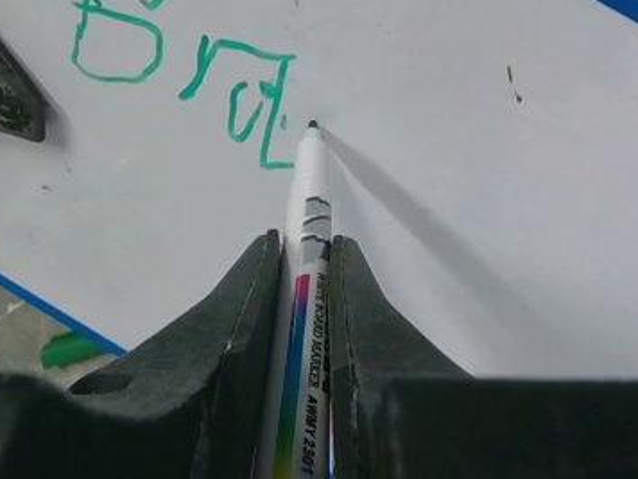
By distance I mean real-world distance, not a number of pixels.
Operator: how far away is the point at <361, 232> from the point at <370, 83>
Robot: Looks like 4.8 cm.
Operator: Answer this for the image: the point at <370, 83> closer to the camera than the point at <612, 56>?
Robot: No.
Operator: How far into the scene is the point at <361, 232>, counting from the camera?
Robot: Approximately 20.7 cm.
Operator: What is the distance between the camera and the point at <43, 144>?
Robot: The depth is 23.2 cm.
Operator: the depth at the point at <250, 58>?
Robot: It's about 18.5 cm away.
Operator: what is distance of the point at <570, 69> to the camera
Robot: About 15.9 cm.
